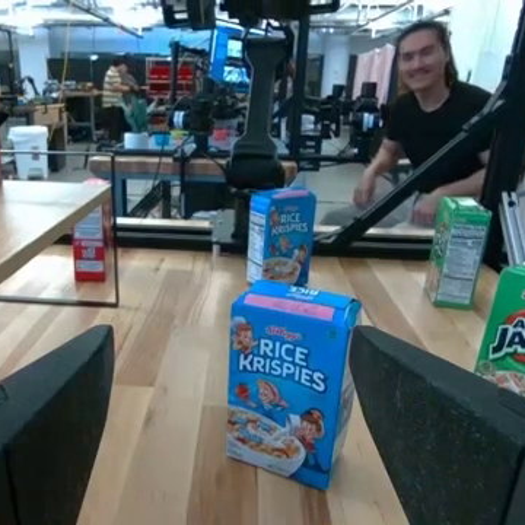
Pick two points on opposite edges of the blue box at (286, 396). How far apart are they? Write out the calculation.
Real span: about 13.0 cm
Edge pixels: (278, 473), (298, 286)
Span in the image = sqrt((298 - 278)^2 + (473 - 286)^2) = 188 px
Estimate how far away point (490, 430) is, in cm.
6.2
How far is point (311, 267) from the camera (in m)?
0.708
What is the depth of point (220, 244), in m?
0.754
